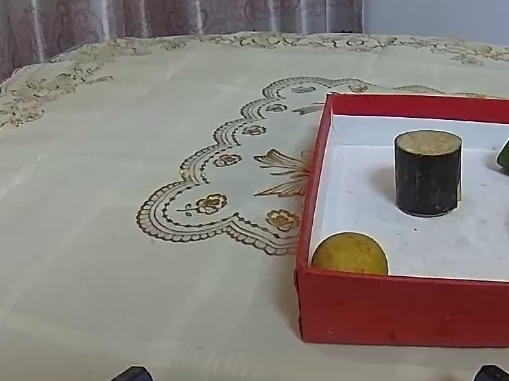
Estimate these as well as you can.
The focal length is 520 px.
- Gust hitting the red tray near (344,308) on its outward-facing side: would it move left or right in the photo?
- left
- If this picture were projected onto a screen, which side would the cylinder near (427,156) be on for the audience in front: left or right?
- right
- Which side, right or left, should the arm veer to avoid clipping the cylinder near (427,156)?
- left
